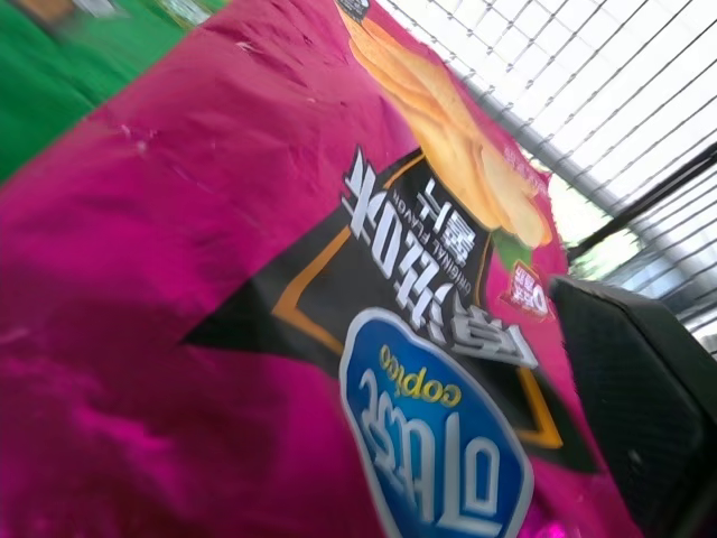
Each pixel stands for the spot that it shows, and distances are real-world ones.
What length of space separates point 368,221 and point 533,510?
6.9 centimetres

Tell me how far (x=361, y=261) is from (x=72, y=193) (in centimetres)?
5.7

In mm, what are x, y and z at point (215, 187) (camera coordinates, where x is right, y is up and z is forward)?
(-25, 15, 81)

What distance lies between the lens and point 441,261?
0.124 m

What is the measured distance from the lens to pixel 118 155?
0.073 m

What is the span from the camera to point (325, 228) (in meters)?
0.095

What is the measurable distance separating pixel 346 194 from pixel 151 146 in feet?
0.147

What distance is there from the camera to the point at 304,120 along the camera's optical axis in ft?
0.348

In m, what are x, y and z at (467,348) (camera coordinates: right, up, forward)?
(0.027, -0.019, 0.106)

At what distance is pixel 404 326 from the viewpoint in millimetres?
98

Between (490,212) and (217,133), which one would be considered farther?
(490,212)

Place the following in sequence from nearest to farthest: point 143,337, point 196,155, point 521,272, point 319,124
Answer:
point 143,337 → point 196,155 → point 319,124 → point 521,272

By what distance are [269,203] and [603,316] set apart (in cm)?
6.6

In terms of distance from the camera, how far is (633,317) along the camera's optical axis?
0.073 meters

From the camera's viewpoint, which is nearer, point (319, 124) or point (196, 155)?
point (196, 155)

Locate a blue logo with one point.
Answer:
(433,442)

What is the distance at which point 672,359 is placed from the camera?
0.065 metres

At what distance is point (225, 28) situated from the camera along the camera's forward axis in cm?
11.3
